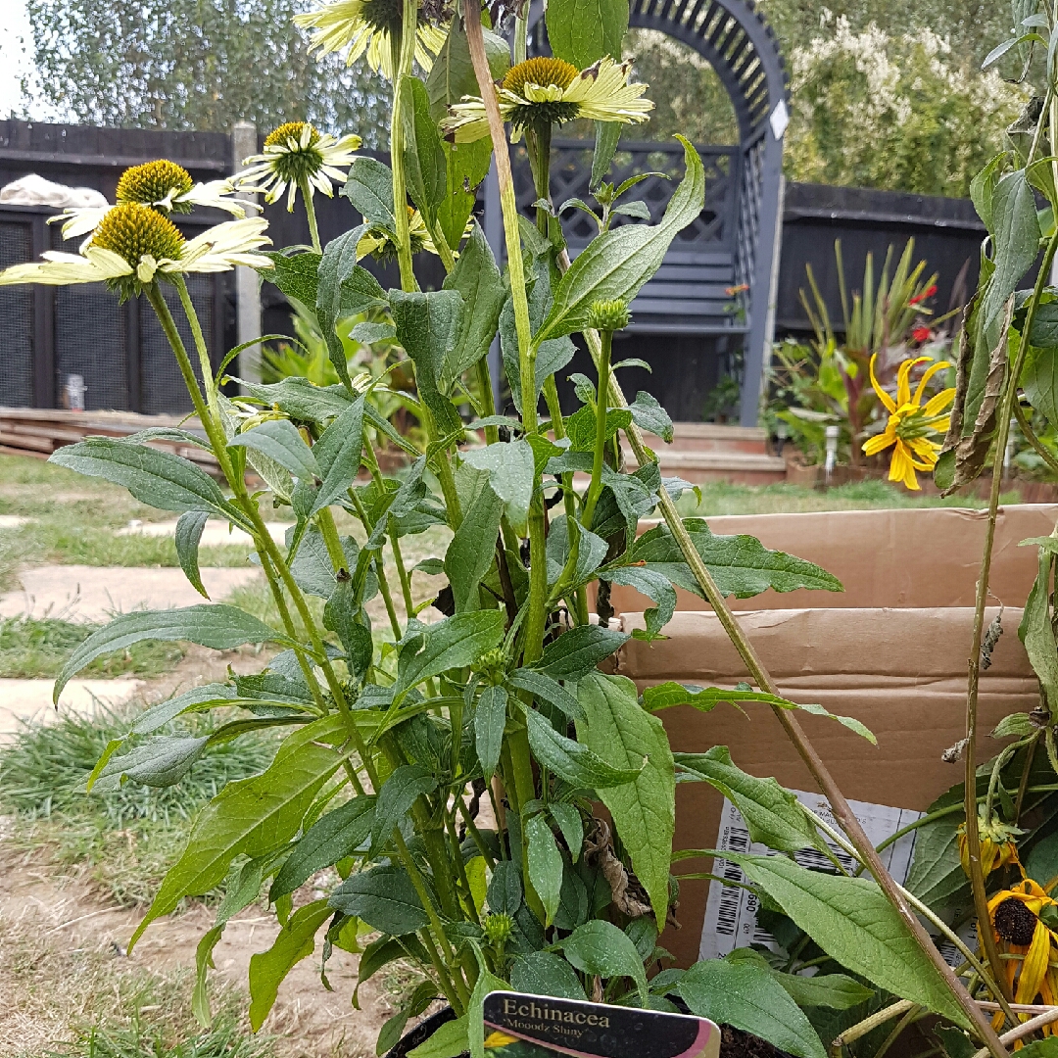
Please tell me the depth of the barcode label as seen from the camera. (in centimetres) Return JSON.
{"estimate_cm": 85.7}
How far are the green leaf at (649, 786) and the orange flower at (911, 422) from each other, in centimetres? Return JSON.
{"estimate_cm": 39.9}
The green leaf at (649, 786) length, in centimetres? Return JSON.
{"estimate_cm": 11.3}
